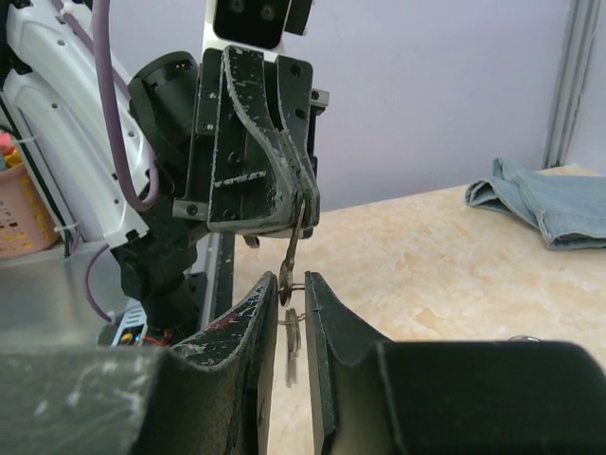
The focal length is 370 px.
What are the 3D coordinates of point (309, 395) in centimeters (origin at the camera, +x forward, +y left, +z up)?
(37.9, -0.6, -16.9)

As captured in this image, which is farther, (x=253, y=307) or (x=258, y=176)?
(x=258, y=176)

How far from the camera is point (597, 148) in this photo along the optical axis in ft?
2.317

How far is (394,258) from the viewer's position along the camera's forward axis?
1.842ft

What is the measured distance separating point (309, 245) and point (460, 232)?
0.810ft

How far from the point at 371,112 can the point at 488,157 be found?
28.4 cm

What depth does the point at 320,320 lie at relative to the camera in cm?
9.3

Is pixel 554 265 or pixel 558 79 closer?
pixel 554 265

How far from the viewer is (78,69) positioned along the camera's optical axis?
1.052 feet

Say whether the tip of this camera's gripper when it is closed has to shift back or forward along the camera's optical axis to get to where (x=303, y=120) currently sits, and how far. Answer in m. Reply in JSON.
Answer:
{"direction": "forward", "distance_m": 0.038}

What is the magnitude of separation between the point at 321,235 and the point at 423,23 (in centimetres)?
41.5

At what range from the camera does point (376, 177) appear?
2.551 ft

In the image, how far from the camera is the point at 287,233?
15.9 centimetres

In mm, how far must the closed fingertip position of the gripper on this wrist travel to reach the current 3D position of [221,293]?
430

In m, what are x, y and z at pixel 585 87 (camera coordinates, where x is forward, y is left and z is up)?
(0.707, -0.545, 0.275)

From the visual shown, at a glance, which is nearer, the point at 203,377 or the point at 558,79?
the point at 203,377

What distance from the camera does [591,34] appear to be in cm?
66.6

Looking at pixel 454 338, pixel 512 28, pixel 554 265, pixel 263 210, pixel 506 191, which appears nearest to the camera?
pixel 263 210

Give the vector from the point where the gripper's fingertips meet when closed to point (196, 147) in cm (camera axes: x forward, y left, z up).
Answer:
(5.7, 5.5, 6.6)

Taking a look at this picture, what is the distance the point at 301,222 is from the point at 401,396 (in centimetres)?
10.4

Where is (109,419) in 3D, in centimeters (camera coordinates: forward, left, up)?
(3.0, 1.6, -1.6)

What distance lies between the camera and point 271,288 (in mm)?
125

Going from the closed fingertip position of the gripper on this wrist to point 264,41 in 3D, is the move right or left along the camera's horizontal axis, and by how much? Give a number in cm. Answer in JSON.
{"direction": "left", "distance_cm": 1.9}

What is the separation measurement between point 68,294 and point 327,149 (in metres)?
0.523

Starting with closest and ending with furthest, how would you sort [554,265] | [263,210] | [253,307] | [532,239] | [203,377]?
[203,377] → [253,307] → [263,210] → [554,265] → [532,239]

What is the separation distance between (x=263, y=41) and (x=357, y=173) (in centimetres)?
56.2

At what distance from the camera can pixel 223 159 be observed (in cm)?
19.4
